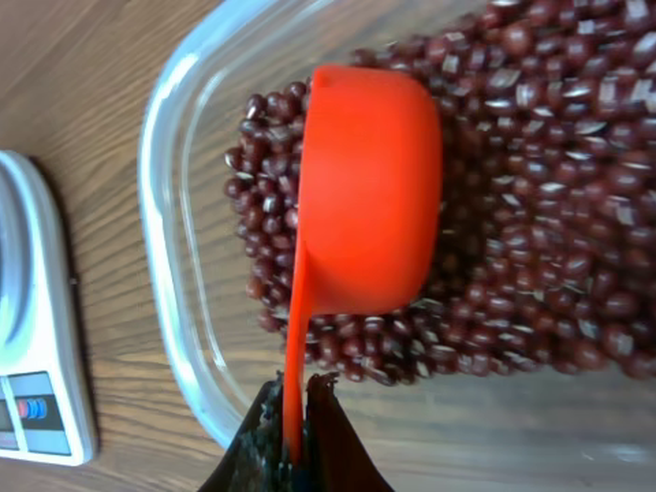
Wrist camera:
How far left or right of the fingertips is the scale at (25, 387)? Tell me briefly. I'd say 18.9 centimetres left.
Alignment to the scoop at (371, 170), two components please: lateral and vertical. Tell me briefly. You'd go 1.3 centimetres right and 4.7 centimetres up.
The scale: how far in front of the fingers, along the direction the hand points? Tell me briefly. Around 15.3 centimetres forward.
